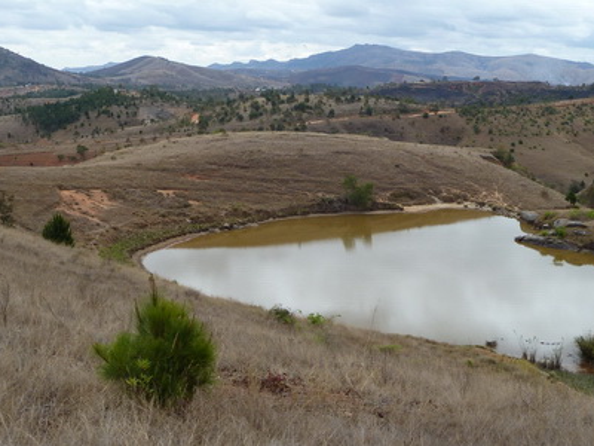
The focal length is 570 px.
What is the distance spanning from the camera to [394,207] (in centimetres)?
3836

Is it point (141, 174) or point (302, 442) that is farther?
point (141, 174)

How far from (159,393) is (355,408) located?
2.10 m

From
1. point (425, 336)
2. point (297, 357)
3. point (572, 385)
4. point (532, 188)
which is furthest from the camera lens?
point (532, 188)

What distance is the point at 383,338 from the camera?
14.0 metres

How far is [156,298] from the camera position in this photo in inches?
170

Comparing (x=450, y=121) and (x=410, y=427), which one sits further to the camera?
(x=450, y=121)

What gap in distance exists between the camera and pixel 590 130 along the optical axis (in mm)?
70971

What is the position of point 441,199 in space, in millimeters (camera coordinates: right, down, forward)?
(10368, -1649, 40702)

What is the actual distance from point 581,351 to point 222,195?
24.9 metres

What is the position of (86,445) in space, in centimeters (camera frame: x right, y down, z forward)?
(-114, 120, 315)

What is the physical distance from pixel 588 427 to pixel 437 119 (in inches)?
2728

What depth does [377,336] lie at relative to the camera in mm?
14096

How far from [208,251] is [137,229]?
4981 mm

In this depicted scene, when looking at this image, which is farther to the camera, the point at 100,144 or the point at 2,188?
the point at 100,144

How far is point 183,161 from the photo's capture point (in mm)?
40009

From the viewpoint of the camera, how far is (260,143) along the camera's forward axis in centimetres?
4468

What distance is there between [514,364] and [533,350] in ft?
10.3

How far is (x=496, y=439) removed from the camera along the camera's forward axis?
467cm

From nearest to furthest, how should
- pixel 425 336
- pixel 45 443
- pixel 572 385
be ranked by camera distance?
pixel 45 443 < pixel 572 385 < pixel 425 336

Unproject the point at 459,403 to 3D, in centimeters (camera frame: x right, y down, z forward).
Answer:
(170, 188, 593)

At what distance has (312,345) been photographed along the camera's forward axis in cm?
994

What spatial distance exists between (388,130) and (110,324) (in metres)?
63.5
